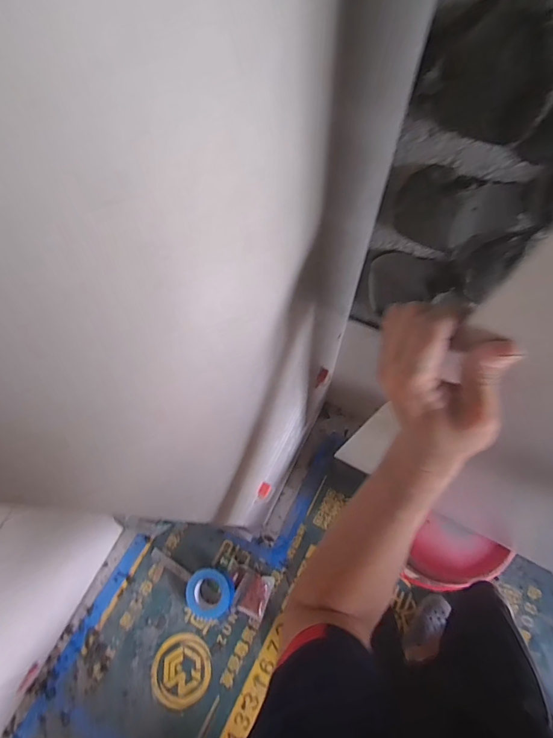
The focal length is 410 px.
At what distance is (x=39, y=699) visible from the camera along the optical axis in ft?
3.534

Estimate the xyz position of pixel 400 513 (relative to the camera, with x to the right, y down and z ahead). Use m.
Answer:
(0.101, 0.118, 0.336)

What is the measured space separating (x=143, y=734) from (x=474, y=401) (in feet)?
4.211

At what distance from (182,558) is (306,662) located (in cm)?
49.3

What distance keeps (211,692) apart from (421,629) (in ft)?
1.922

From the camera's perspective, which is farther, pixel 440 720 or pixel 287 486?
pixel 287 486

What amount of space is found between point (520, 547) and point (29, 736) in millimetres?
1294

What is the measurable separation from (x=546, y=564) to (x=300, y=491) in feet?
2.150

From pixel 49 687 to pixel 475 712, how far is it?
3.420ft

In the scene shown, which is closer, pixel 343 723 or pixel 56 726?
pixel 343 723

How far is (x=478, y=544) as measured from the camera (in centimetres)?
91.7

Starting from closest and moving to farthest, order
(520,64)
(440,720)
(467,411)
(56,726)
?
1. (467,411)
2. (520,64)
3. (440,720)
4. (56,726)

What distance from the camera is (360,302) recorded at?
2.734 ft

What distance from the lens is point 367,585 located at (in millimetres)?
364

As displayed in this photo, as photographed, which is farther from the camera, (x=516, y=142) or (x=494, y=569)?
(x=494, y=569)

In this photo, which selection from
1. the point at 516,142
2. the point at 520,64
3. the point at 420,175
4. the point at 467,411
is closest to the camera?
the point at 467,411

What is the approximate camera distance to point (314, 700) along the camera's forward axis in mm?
863

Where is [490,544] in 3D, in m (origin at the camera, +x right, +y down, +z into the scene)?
(0.476, 0.390, 0.916)

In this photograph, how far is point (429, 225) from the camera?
558 millimetres

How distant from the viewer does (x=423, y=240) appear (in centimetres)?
59.0

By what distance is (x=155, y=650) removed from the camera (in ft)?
3.685

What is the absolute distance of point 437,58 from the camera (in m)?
0.383

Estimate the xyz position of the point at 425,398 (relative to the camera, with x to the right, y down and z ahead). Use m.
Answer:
(0.097, 0.019, 0.268)
